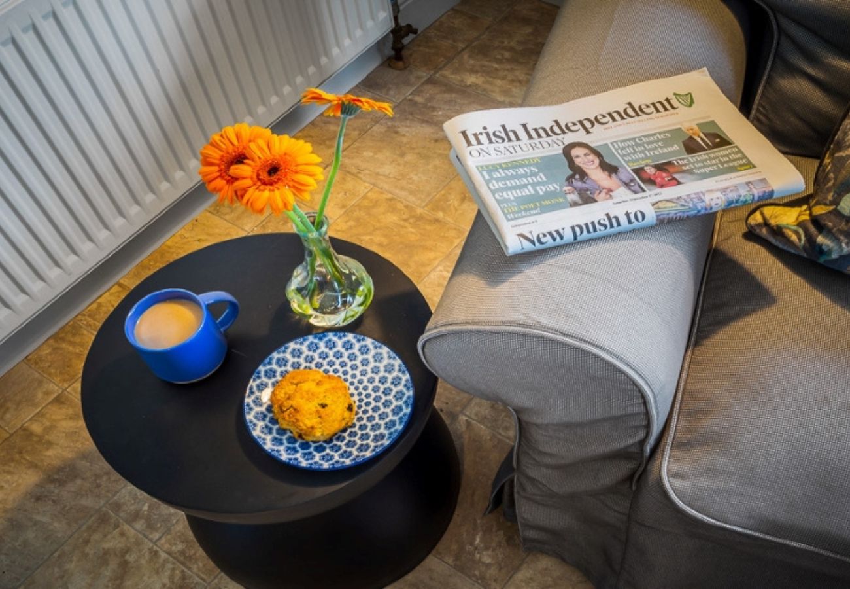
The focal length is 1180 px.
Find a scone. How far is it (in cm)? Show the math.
Position in the image: (312, 404)
Edges: (271, 395), (354, 413)
Size in pixels = √((354 - 271)² + (413 - 395)²) = 85 px
Actual size ≈ 8.7 cm
Depth = focal length × actual size / size in pixels = 1180 × 8.7 / 85 = 120.8 cm
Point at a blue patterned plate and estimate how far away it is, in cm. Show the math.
Position in the image: (365, 390)
Edges: (245, 417), (411, 383)
Size in pixels = √((411 - 245)² + (417 - 383)²) = 169 px
Actual size ≈ 18.2 cm
Depth = focal length × actual size / size in pixels = 1180 × 18.2 / 169 = 127.1 cm
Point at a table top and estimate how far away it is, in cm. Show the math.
Position in the image: (209, 410)
Edges: (104, 458), (421, 297)
Size in pixels = √((421 - 104)² + (458 - 297)²) = 356 px
Actual size ≈ 38.7 cm
Depth = focal length × actual size / size in pixels = 1180 × 38.7 / 356 = 128.3 cm
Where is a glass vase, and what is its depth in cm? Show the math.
Position in the image: (327, 282)
Edges: (306, 214), (343, 324)
Size in pixels = √((343 - 306)² + (324 - 214)²) = 116 px
Actual size ≈ 13.2 cm
Depth = focal length × actual size / size in pixels = 1180 × 13.2 / 116 = 134.3 cm
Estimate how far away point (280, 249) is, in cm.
141.5
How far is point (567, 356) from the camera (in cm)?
114.3
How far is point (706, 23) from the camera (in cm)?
143.7
